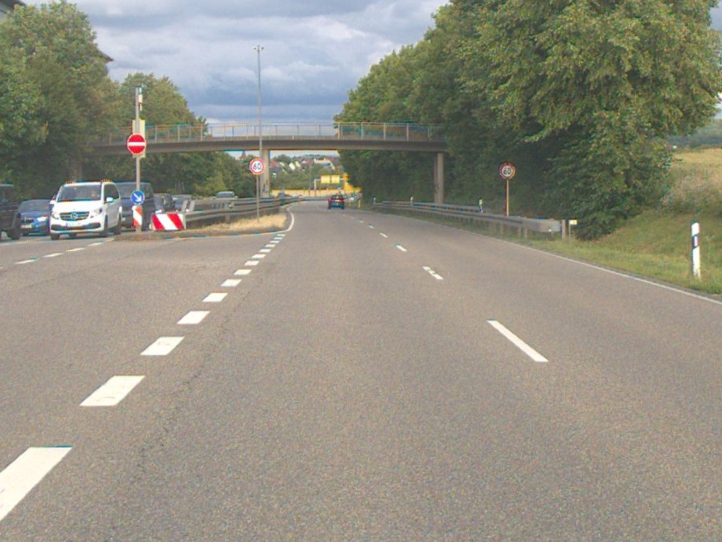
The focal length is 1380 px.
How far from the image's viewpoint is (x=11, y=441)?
845 centimetres

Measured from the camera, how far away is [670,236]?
4003cm

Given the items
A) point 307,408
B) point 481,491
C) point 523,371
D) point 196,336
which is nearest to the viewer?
point 481,491

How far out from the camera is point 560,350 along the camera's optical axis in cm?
1360

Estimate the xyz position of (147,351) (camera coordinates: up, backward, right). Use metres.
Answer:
(-0.73, -13.20, -2.04)

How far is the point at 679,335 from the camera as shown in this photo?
15196 mm

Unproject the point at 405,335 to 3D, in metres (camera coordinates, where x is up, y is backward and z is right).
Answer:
(-0.65, -15.02, 0.48)

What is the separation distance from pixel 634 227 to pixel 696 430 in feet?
120

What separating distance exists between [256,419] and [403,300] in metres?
10.1

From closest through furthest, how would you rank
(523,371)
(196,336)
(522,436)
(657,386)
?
(522,436), (657,386), (523,371), (196,336)

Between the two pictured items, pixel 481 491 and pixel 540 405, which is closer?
pixel 481 491

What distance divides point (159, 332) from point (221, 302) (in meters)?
4.13

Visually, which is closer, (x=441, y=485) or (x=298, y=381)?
(x=441, y=485)

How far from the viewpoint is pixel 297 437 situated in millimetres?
8637

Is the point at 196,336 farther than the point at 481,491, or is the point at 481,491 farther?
the point at 196,336

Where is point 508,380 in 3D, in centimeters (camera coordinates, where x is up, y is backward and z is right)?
(-85, -1138, 121)

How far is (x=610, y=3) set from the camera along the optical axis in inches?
1924

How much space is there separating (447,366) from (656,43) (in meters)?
36.5

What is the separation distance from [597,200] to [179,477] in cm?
4128

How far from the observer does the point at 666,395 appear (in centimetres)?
1066

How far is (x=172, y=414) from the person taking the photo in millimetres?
9432

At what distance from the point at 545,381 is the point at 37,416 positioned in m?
4.14

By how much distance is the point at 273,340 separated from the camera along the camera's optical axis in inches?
559
